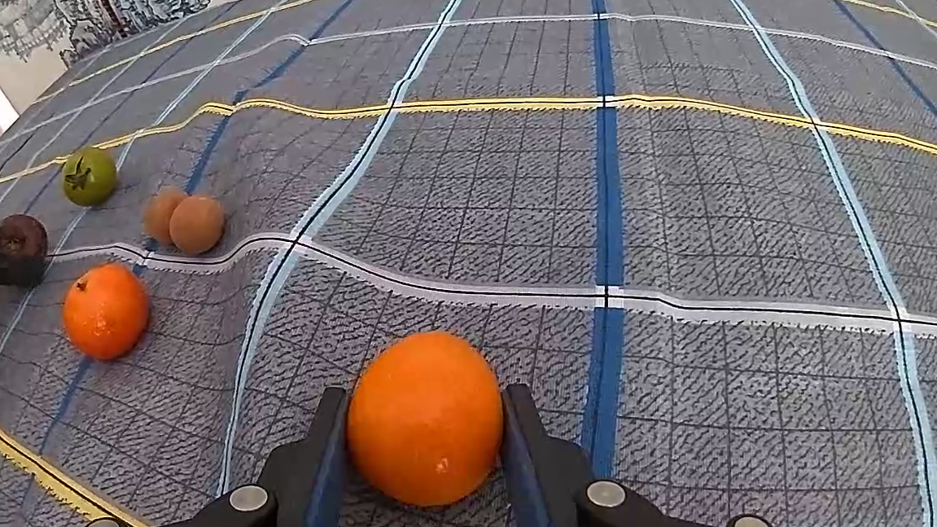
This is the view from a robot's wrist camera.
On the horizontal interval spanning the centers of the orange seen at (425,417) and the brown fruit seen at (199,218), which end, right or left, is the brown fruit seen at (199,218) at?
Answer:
left
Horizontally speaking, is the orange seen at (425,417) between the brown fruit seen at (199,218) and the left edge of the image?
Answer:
no
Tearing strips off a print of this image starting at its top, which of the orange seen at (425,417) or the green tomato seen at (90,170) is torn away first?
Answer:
the green tomato
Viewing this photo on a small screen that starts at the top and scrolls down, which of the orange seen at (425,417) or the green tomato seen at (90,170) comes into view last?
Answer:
the orange
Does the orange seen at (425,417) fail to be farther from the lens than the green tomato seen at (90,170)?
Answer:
yes
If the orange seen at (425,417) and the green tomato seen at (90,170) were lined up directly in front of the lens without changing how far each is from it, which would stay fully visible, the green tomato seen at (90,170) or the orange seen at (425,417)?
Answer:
the orange
